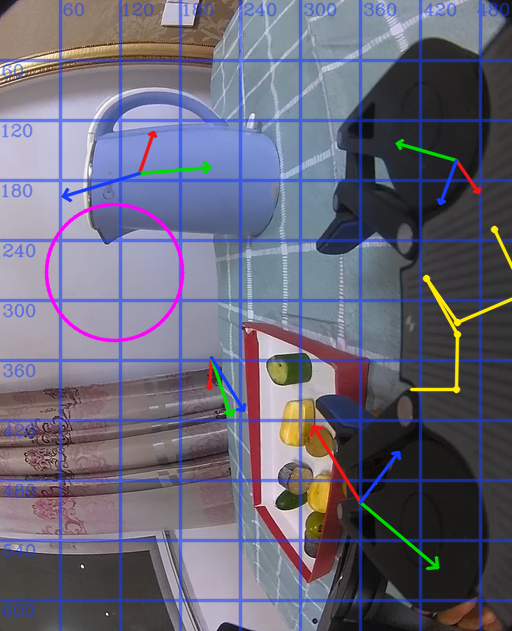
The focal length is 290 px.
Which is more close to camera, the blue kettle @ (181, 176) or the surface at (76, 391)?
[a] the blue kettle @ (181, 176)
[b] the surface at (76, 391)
[a] the blue kettle @ (181, 176)
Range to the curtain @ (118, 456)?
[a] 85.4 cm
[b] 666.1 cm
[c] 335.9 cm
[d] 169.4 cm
[a] 85.4 cm
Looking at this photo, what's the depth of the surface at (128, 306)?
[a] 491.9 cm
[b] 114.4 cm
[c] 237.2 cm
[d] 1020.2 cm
[b] 114.4 cm
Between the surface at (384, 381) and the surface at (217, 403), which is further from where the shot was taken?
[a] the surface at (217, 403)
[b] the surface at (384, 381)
[a] the surface at (217, 403)
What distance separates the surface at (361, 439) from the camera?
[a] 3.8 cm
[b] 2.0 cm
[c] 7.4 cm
[c] 7.4 cm
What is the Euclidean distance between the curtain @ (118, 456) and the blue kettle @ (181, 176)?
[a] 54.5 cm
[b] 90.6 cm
[b] 90.6 cm
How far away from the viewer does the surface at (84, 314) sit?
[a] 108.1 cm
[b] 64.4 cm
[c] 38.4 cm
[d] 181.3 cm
[a] 108.1 cm
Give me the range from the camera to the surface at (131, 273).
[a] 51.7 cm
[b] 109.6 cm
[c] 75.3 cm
[b] 109.6 cm
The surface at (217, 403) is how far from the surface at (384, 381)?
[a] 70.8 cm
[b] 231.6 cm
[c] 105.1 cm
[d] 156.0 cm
[c] 105.1 cm
